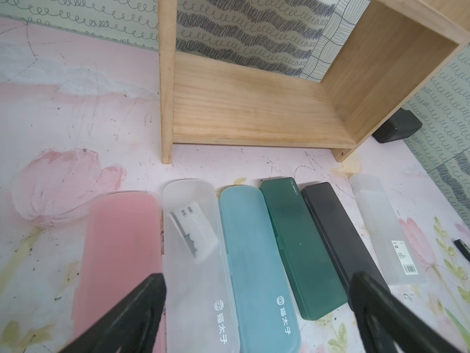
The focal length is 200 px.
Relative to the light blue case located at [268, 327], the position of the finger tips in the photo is higher.
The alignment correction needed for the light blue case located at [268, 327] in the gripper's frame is 1.3 cm right and 17.3 cm down.
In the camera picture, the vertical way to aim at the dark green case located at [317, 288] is down.
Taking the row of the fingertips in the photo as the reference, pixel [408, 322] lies below it.
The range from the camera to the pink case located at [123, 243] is 22.9 cm.
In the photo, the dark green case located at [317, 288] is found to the right of the gripper.
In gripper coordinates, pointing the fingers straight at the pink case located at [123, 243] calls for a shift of 15.6 cm left and 8.5 cm down.
